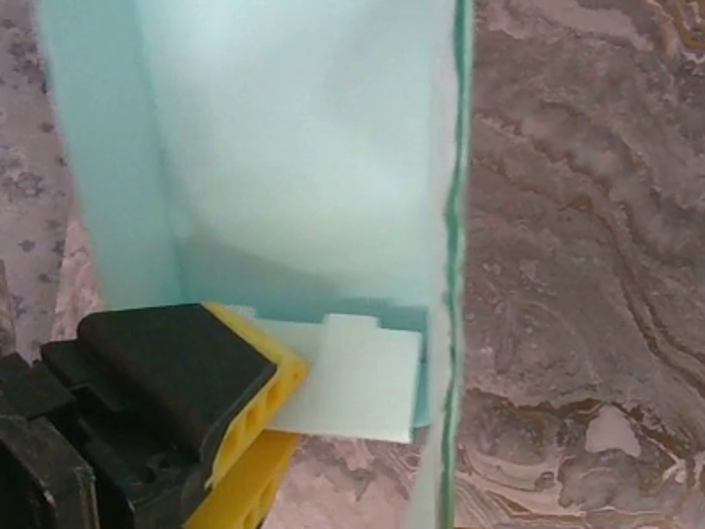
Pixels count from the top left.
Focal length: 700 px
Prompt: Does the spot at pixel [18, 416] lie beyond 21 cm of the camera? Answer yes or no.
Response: no

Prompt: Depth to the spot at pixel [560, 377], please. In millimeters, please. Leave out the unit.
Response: 262

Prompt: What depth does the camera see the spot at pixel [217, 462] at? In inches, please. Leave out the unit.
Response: 7

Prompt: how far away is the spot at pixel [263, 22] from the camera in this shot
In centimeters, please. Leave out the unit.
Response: 22

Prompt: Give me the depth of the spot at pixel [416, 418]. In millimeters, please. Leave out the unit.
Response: 234

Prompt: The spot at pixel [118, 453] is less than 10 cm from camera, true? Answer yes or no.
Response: no

